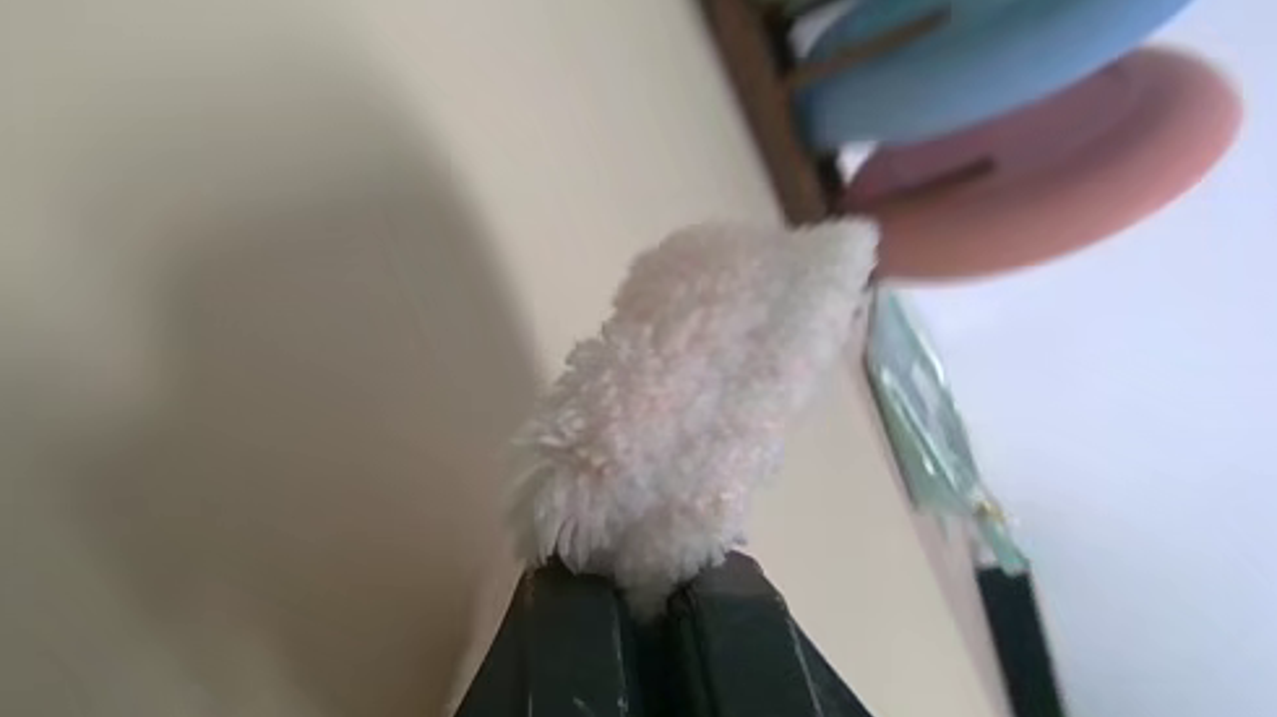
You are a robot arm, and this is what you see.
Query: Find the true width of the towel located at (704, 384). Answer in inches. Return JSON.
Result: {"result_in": 0.8}
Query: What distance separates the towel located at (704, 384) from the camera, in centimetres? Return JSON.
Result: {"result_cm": 8.7}
